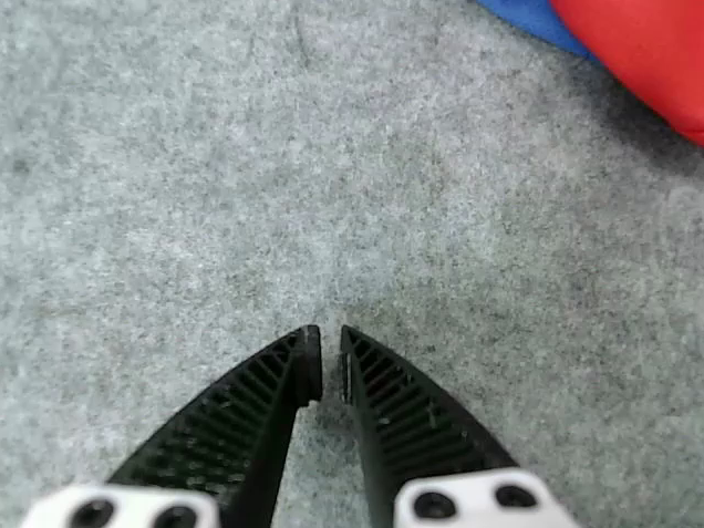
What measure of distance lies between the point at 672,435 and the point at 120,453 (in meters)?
0.185

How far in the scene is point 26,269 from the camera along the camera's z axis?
0.583ft

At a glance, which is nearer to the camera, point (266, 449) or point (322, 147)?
point (266, 449)

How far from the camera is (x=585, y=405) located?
17.1 cm

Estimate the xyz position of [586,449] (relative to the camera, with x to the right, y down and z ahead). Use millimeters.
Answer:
(77, 61, 169)

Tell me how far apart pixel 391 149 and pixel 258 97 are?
0.052m

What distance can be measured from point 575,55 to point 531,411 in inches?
4.92

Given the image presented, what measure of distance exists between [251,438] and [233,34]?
5.88 inches

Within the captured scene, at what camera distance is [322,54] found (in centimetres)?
18.2

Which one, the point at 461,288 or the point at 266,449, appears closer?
the point at 266,449

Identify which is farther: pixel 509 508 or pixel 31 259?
pixel 31 259

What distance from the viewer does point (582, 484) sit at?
0.553 feet

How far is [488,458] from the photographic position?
0.284 feet

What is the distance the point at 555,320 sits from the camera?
173mm

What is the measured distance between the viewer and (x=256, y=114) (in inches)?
7.13

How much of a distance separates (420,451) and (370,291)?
0.088 metres

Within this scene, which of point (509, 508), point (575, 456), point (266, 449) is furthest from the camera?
point (575, 456)

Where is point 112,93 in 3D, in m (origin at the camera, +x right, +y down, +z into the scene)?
(-0.088, -0.062, 0.183)

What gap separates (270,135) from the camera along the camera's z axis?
180mm

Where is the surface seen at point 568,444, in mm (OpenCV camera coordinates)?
(71, 60, 170)

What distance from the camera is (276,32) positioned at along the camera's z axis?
0.602ft

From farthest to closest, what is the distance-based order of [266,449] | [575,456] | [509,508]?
[575,456], [266,449], [509,508]

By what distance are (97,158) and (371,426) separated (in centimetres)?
14.4
